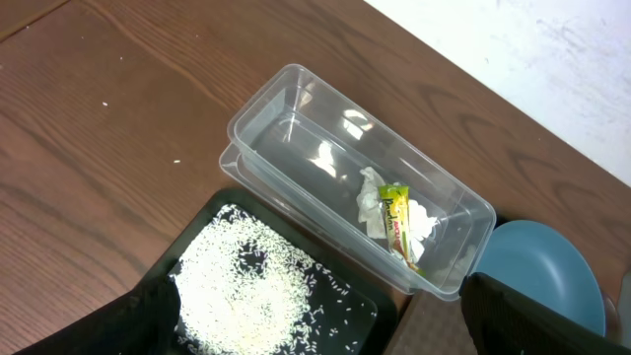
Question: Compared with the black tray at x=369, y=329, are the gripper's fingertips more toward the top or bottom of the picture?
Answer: top

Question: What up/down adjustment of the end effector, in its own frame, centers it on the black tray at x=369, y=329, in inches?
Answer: 11.1 in down

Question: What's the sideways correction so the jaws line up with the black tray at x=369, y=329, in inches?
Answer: 2.6 in right

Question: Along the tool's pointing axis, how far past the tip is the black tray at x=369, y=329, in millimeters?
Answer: 211 mm

